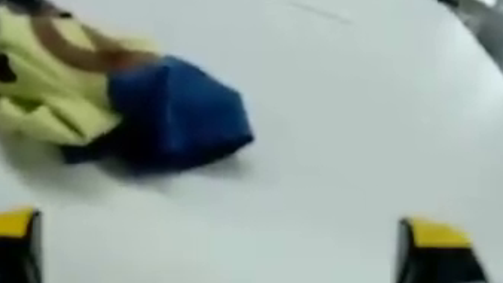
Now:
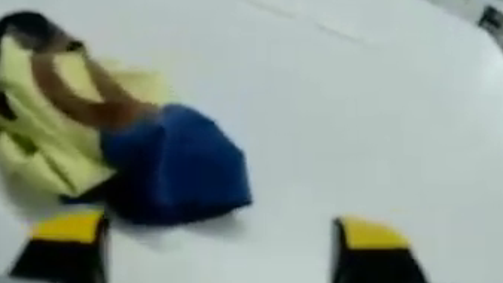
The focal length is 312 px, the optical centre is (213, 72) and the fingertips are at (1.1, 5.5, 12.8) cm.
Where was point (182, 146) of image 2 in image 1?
[185, 89]
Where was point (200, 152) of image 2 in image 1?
[202, 93]
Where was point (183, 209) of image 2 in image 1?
[191, 151]
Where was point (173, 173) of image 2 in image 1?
[178, 117]
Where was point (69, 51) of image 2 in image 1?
[62, 17]
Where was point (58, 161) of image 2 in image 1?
[65, 111]
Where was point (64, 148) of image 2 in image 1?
[71, 98]
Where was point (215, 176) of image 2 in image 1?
[218, 116]
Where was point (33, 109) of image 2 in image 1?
[37, 64]
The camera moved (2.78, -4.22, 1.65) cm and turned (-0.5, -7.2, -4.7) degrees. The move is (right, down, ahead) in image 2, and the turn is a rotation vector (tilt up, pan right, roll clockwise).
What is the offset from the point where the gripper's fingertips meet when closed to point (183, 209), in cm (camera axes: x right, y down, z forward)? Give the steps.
Match in image 1: (191, 151)
Lens distortion: too large to triangulate
Depth ≈ 20.3 cm
Right of the camera ≈ -2.1 cm
Down from the camera ≈ 9.6 cm
Offset = (right, down, depth) − fingertips = (-2.1, 9.6, 20.3) − (1.1, 5.5, 12.8) = (-3.2, 4.1, 7.5) cm
Between the fingers? no
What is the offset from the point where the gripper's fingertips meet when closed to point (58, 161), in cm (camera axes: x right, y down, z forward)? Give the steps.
Match in image 1: (65, 111)
Lens distortion: too large to triangulate
Depth ≈ 18.3 cm
Right of the camera ≈ -10.3 cm
Down from the camera ≈ 5.9 cm
Offset = (right, down, depth) − fingertips = (-10.3, 5.9, 18.3) − (1.1, 5.5, 12.8) = (-11.4, 0.4, 5.5) cm
Between the fingers? no
